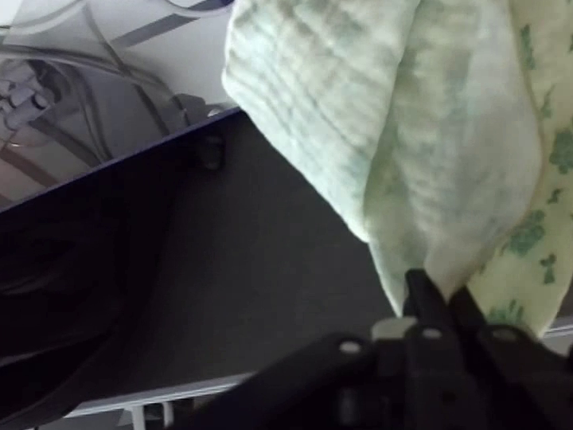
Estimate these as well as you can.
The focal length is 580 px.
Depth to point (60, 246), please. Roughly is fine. Maybe 664 millimetres.
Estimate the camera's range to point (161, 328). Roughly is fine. 776 millimetres, roughly.
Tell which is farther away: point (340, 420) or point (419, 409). Point (340, 420) is further.
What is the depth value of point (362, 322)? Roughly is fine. Roughly 645 millimetres.
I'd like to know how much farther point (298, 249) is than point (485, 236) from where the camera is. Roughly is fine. Around 568 millimetres, I think.
